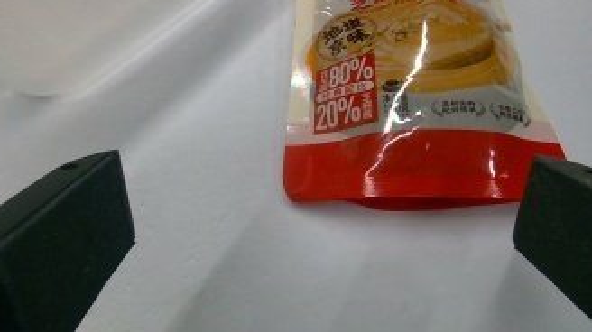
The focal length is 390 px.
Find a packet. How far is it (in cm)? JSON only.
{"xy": [419, 127], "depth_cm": 12.2}
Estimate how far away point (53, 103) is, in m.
0.166
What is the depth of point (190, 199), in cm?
13.7
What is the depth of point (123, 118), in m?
0.158
